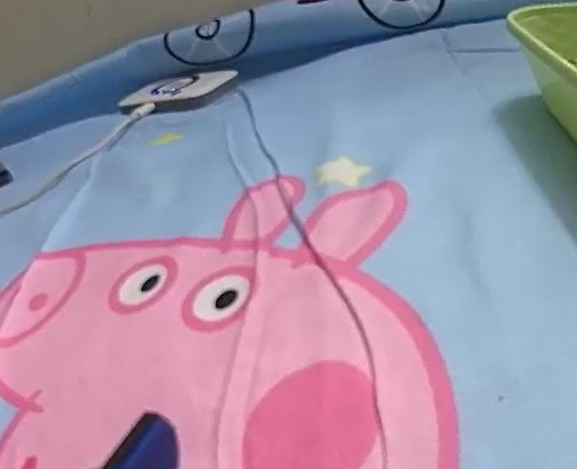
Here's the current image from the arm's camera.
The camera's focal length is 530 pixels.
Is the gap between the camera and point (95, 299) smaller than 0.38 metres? Yep
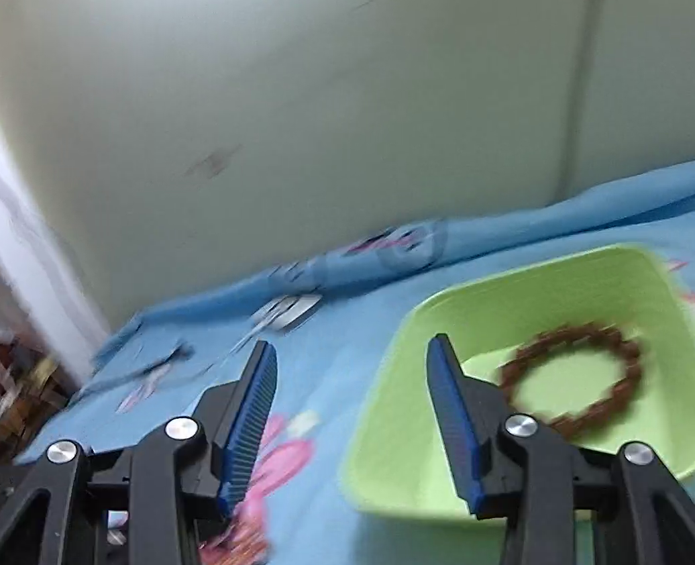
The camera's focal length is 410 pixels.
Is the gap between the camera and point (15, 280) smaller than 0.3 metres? Nope
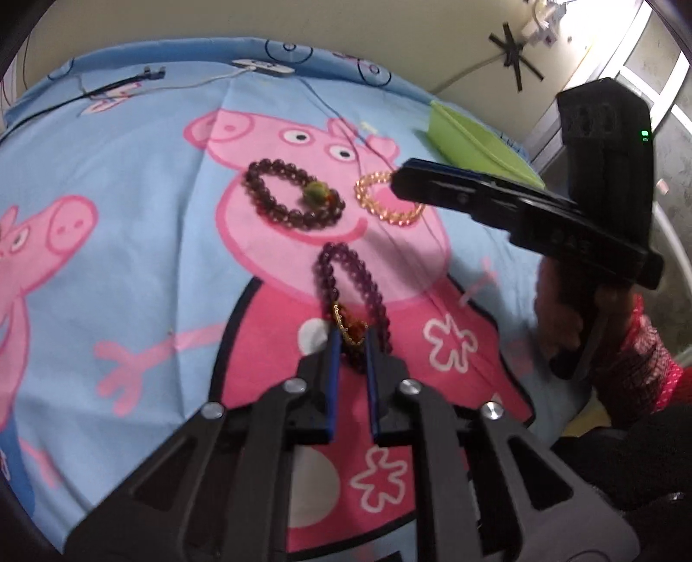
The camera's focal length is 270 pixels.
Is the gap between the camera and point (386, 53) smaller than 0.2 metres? Nope
